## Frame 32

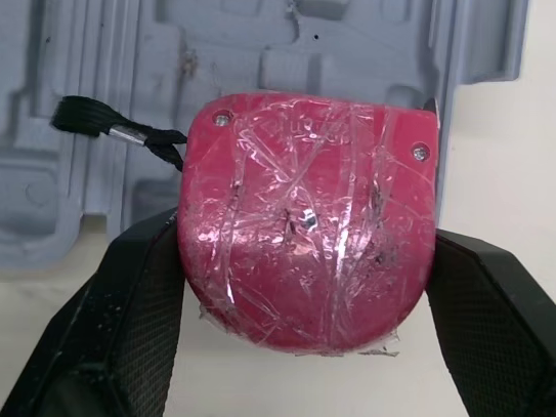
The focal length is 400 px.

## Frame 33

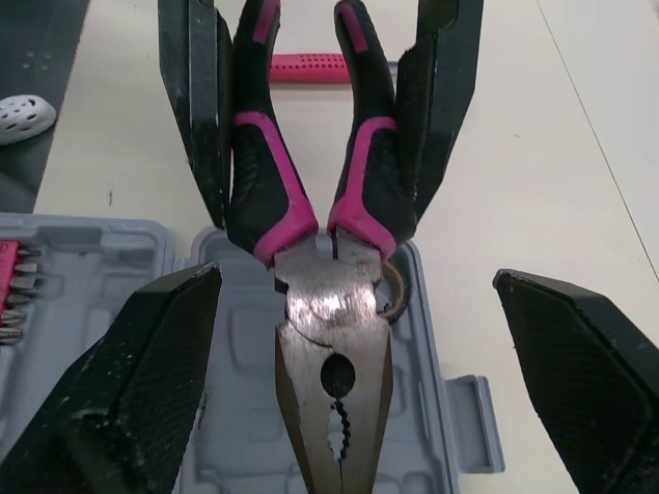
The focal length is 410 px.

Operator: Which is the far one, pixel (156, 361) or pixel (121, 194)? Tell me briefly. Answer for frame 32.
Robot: Pixel (121, 194).
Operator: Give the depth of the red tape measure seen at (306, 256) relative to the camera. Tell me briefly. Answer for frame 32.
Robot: Its depth is about 3.2 inches.
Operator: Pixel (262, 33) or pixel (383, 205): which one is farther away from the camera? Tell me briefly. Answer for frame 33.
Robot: Pixel (262, 33) is further away.
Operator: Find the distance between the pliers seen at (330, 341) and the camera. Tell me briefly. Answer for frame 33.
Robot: About 3.5 inches.
